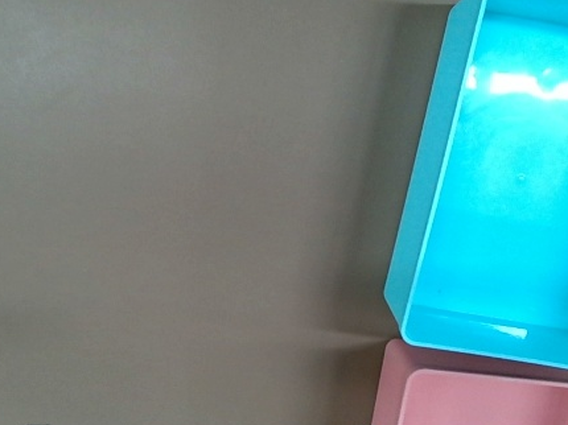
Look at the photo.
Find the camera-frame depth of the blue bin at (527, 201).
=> about 554 mm
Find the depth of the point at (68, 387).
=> about 542 mm
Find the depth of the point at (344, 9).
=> about 513 mm
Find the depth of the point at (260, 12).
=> about 507 mm
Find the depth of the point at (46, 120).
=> about 503 mm
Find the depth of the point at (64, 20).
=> about 492 mm
